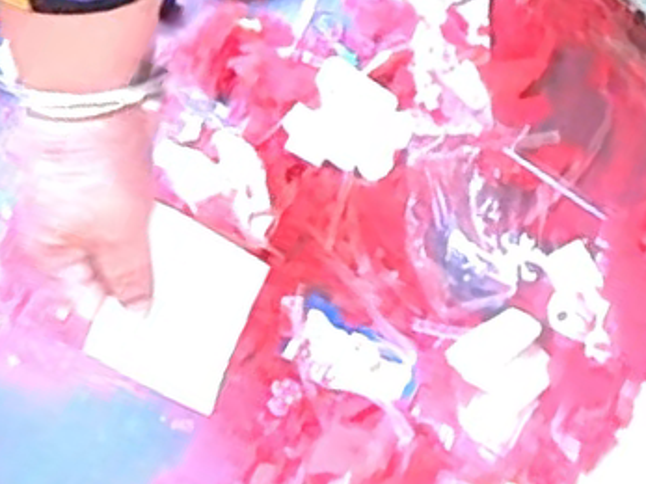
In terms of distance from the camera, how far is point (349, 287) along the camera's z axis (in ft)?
1.950

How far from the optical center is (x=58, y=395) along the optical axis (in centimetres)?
61.0

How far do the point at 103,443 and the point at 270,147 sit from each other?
0.600ft

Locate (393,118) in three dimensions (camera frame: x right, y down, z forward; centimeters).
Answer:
(4.0, -7.0, 60.8)

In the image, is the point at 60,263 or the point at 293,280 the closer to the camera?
the point at 60,263

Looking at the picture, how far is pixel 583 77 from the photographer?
0.605 meters

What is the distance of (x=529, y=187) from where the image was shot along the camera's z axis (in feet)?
1.955

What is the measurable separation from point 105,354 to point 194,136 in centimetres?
15.6

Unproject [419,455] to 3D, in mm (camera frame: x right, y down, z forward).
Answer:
(51, 110, 570)

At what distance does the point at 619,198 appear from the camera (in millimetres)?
592

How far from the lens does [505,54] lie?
24.08 inches

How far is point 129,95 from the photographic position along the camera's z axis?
444 mm

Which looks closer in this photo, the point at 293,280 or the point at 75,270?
the point at 75,270

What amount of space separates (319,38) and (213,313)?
185 mm

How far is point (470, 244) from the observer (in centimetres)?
59.6

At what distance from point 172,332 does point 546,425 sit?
0.202 metres

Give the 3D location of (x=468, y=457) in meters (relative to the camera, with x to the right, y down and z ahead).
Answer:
(0.076, 0.111, 0.566)

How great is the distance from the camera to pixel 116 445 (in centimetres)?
60.6

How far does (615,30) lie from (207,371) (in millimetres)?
302

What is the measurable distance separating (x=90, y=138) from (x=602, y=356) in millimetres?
292

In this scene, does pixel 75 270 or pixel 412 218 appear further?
pixel 412 218
